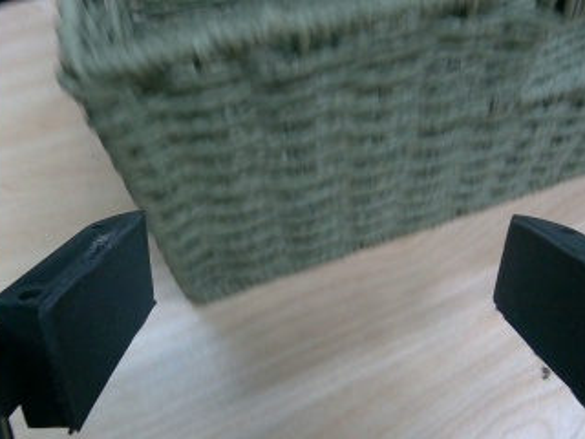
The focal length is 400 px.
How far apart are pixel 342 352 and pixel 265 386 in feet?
0.117

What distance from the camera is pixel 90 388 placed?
7.1 centimetres

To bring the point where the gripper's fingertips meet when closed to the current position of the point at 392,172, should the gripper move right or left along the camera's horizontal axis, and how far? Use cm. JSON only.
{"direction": "right", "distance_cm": 3.2}

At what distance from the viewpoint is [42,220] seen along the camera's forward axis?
0.218 meters

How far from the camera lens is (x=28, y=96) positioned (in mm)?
285

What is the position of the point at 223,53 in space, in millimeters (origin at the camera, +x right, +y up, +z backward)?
(-17, 42, -100)

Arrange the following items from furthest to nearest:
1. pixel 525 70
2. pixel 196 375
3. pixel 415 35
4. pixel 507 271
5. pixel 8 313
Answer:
pixel 196 375
pixel 525 70
pixel 415 35
pixel 507 271
pixel 8 313

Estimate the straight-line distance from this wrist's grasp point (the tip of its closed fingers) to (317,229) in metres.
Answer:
0.058

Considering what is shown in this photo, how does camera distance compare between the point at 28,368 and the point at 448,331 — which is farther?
the point at 448,331

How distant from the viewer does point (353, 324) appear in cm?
17.9

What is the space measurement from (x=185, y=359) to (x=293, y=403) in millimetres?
50

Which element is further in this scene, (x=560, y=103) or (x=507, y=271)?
(x=560, y=103)

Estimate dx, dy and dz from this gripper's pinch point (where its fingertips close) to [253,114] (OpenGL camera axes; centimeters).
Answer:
(-2.0, 3.9, -0.3)

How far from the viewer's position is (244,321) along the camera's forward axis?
181mm

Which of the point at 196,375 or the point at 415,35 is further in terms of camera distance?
the point at 196,375

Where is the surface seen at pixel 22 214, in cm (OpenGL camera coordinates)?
(-15.2, 0.3, -22.1)

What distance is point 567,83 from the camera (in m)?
0.162

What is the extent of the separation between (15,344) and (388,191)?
141 millimetres

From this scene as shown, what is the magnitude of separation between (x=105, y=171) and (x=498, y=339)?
229 mm

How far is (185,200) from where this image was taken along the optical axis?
0.437 feet

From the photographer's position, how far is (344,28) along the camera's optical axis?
10.6 cm

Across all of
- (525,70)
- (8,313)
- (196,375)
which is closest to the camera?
(8,313)

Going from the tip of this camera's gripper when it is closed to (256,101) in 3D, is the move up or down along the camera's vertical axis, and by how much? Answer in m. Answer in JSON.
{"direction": "up", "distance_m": 0.041}

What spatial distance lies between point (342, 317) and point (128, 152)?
0.117 metres

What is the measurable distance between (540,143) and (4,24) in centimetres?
42.8

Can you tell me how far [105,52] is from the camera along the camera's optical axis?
0.095 metres

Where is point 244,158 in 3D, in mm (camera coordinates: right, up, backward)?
(-16, 20, -128)
